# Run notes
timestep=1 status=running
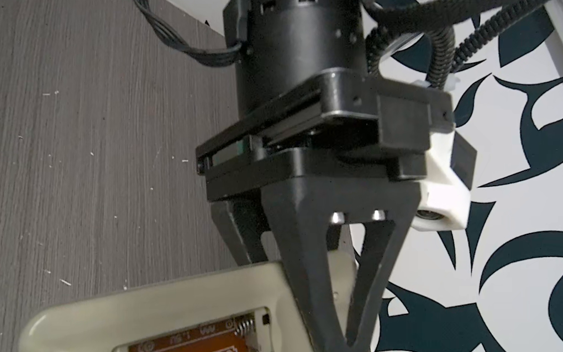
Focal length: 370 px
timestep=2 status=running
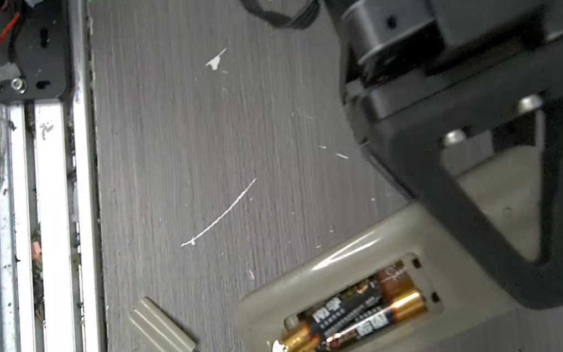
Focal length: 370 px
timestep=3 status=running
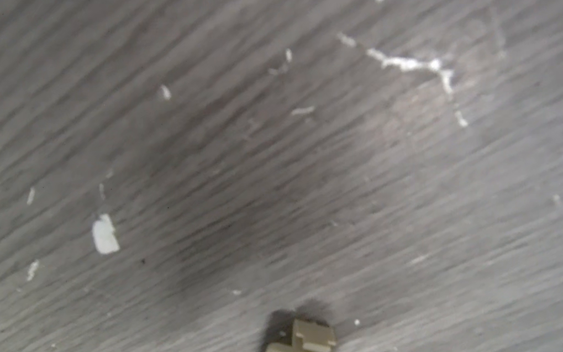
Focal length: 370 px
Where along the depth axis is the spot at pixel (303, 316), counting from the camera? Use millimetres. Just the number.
103
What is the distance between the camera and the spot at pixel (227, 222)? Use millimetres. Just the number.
89
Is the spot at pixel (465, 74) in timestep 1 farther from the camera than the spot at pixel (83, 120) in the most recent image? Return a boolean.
true
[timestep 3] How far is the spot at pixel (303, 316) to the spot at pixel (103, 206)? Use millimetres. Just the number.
60
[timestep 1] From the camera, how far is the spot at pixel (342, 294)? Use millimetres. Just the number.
154
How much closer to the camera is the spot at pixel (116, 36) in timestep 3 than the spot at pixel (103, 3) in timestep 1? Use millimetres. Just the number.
411
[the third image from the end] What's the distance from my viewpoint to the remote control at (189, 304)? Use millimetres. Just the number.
119
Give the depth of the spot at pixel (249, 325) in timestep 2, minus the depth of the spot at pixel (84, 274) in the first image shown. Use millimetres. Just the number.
-191
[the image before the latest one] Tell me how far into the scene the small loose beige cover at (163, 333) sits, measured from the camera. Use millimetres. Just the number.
276
